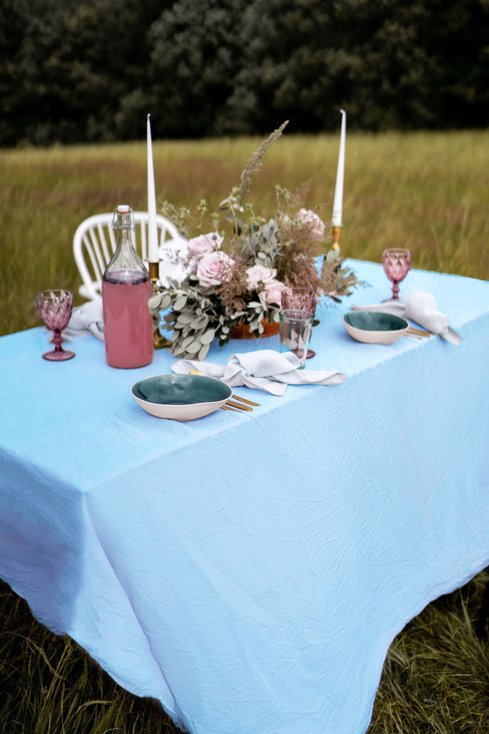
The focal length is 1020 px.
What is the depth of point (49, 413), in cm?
190.2
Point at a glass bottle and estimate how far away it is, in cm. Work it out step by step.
Position in the image: (127, 299)
Edges: (122, 204), (128, 367)
Apparent size = √((128 - 122)² + (367 - 204)²) = 163 px
Physical size ≈ 32.8 cm
Distance = focal length × physical size / apparent size = 1020 × 32.8 / 163 = 205.3 cm
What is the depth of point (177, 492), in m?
1.756
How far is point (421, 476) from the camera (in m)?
2.329
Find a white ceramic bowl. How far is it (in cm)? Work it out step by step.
Position in the image: (181, 396)
Edges: (133, 396), (231, 396)
Apparent size = 231 - 133 = 98 px
Physical size ≈ 18.5 cm
Distance = focal length × physical size / apparent size = 1020 × 18.5 / 98 = 192.6 cm
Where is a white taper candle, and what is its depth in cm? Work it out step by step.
Position in the image: (151, 204)
Edges: (148, 115), (154, 261)
Apparent size = √((154 - 148)² + (261 - 115)²) = 146 px
Physical size ≈ 30.4 cm
Distance = focal length × physical size / apparent size = 1020 × 30.4 / 146 = 212.4 cm
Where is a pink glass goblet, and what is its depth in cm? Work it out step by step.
Position in the image: (300, 304)
Edges: (296, 287), (314, 355)
Apparent size = √((314 - 296)² + (355 - 287)²) = 70 px
Physical size ≈ 14.6 cm
Distance = focal length × physical size / apparent size = 1020 × 14.6 / 70 = 212.7 cm
